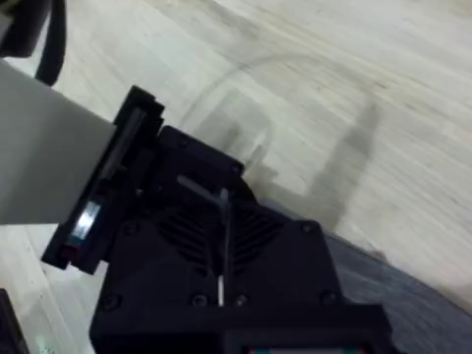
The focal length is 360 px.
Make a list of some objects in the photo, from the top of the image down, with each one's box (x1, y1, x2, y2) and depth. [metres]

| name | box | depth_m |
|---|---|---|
| black plastic part | [35, 0, 67, 86] | 0.153 |
| black plastic part | [42, 87, 163, 273] | 0.189 |

